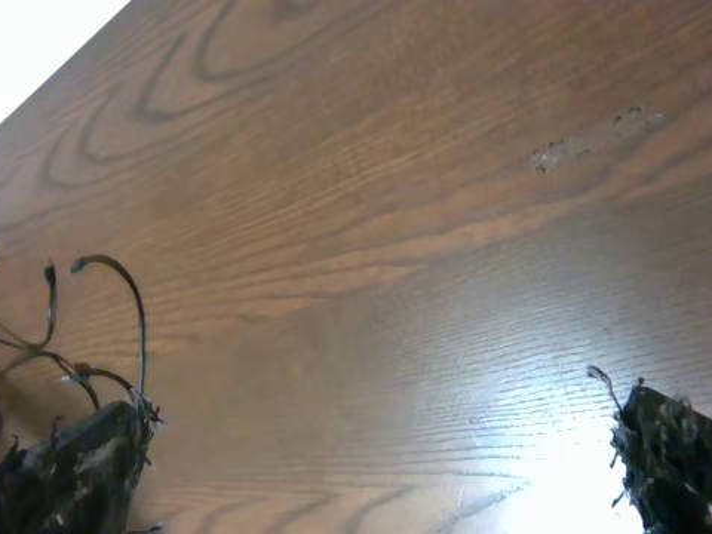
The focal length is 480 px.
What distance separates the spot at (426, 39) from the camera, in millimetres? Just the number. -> 351
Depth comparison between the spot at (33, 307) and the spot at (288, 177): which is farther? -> spot at (33, 307)
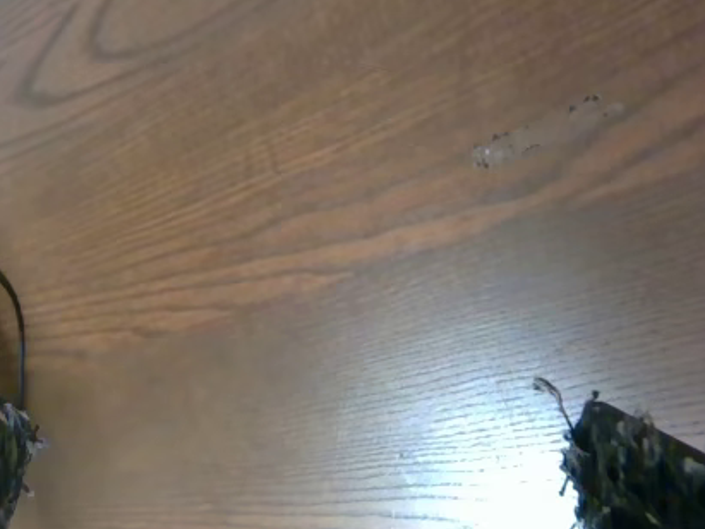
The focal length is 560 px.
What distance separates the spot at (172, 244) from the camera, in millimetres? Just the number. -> 433
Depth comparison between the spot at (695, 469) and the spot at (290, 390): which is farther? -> spot at (290, 390)
